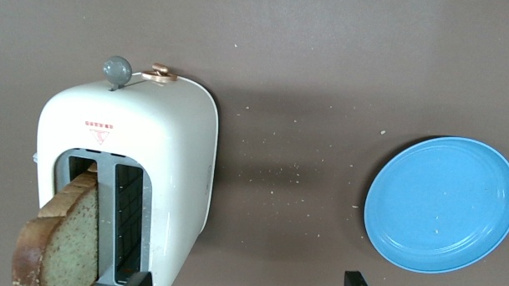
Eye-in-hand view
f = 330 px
Input: For the toaster to switch to the other side of the gripper, must it move right or left in the camera's view?
Output: Right
Input: Is a small leftward camera yaw a good way to centre the toaster?
Output: Yes
